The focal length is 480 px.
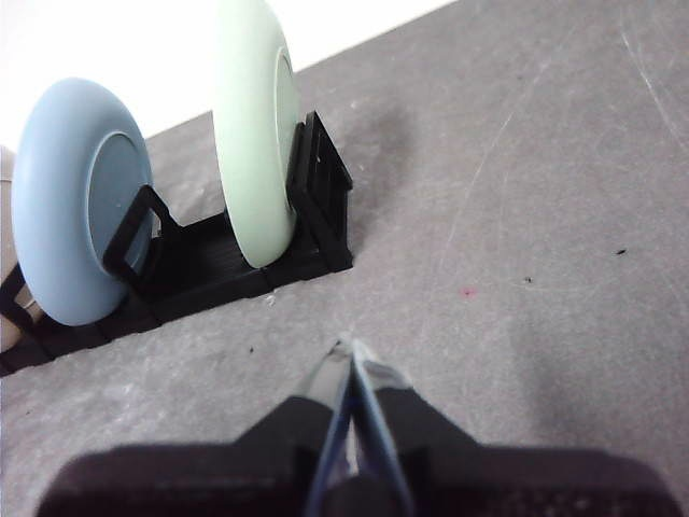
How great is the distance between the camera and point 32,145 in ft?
1.004

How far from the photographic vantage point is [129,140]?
0.413 metres

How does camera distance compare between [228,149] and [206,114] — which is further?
[206,114]

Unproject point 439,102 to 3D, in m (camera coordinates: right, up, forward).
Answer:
(0.087, 0.155, 0.488)

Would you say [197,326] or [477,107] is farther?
[477,107]

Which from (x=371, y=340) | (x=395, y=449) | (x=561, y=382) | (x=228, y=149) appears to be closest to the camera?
(x=395, y=449)

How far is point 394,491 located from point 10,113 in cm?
92.5

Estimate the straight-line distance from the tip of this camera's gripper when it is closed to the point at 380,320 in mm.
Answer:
189

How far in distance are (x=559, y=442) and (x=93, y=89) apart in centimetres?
38.9

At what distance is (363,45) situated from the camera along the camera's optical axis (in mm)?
685

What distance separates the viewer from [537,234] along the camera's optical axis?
317mm

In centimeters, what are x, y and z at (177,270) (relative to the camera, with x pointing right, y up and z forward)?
(-16.6, -1.3, 45.9)

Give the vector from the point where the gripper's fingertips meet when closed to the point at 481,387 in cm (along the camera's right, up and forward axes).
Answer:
(6.9, -4.4, 12.6)

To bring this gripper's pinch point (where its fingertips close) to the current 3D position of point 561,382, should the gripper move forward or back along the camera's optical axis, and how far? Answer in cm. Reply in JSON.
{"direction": "forward", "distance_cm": 11.0}

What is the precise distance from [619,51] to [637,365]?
31.1 centimetres

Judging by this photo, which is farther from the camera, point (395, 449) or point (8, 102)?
point (8, 102)

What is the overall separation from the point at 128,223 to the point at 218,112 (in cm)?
19.4

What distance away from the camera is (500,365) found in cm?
26.4

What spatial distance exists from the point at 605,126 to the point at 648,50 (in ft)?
0.347

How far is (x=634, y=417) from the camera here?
0.721 feet

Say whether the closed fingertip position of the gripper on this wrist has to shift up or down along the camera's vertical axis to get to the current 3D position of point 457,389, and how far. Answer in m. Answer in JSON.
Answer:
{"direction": "down", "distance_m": 0.046}

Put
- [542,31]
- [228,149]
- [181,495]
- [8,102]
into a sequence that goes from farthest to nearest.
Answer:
[8,102]
[542,31]
[228,149]
[181,495]

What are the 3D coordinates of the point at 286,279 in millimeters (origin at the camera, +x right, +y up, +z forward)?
(-52, -18, 382)

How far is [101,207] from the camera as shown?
1.213ft

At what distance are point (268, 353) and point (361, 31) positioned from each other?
1.763 ft

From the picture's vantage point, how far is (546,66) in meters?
0.453

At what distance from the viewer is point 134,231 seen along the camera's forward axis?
0.415m
